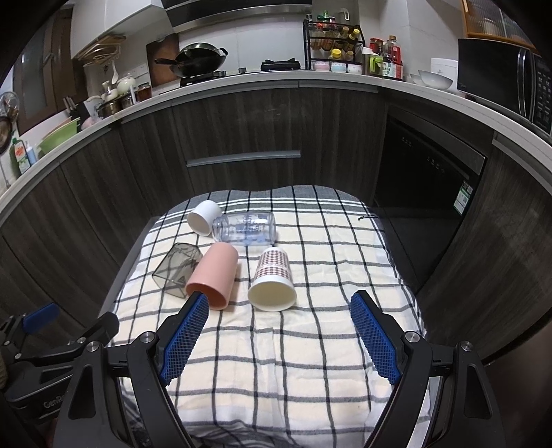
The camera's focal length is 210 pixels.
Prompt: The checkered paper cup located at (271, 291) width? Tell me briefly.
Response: The checkered paper cup located at (271, 291): about 2.4 inches.

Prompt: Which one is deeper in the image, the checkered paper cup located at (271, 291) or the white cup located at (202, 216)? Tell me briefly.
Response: Looks like the white cup.

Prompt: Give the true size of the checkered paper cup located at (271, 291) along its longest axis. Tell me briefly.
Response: Estimated 4.0 inches.

